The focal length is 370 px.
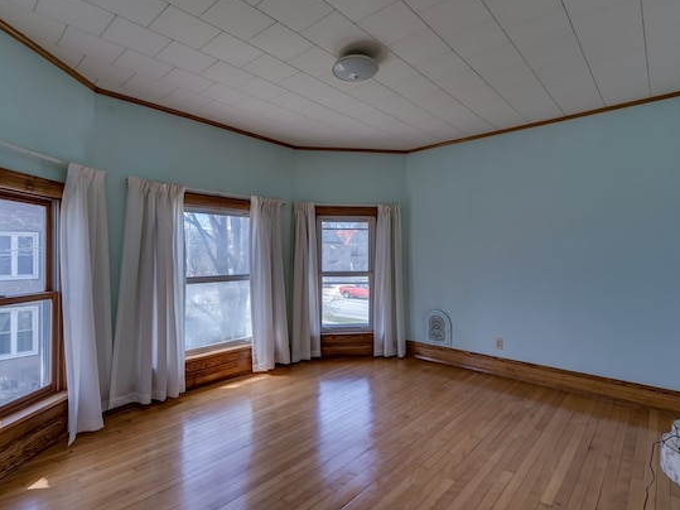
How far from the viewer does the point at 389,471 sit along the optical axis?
2.25m

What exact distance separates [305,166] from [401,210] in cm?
134

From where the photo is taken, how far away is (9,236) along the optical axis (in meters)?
2.38

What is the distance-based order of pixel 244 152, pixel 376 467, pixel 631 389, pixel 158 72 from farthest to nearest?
1. pixel 244 152
2. pixel 631 389
3. pixel 158 72
4. pixel 376 467

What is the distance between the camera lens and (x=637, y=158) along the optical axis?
3.22m

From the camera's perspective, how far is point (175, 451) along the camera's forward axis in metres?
2.50

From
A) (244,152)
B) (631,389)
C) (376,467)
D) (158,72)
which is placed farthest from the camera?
(244,152)

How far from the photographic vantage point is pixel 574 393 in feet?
11.4

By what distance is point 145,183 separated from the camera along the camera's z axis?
321 cm

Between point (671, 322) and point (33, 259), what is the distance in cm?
488

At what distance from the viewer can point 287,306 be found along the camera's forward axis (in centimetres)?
448

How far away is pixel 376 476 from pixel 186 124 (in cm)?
338

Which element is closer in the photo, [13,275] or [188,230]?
[13,275]

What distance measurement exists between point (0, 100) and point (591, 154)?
14.8ft

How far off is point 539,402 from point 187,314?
3.37 m

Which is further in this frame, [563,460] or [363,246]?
[363,246]

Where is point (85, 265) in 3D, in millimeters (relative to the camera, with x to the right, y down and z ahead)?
(-1818, 76, 2647)

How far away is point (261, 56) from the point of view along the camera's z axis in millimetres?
2513

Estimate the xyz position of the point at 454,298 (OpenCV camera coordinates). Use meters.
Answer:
(1.35, 0.51, 4.37)

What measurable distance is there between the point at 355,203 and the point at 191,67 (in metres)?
2.46

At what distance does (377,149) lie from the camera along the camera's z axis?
4693mm

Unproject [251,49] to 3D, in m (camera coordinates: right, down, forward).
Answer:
(-0.58, -1.35, 2.44)

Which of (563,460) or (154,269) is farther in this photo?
(154,269)
